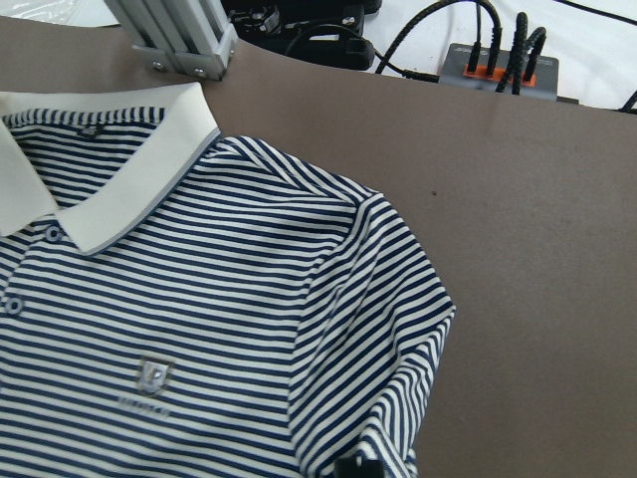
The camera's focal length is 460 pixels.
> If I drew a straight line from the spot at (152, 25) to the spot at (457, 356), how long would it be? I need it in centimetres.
~28.1 cm
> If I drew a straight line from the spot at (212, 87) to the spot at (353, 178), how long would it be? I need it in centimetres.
~12.9 cm
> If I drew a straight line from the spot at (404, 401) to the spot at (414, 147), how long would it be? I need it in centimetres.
~16.3 cm
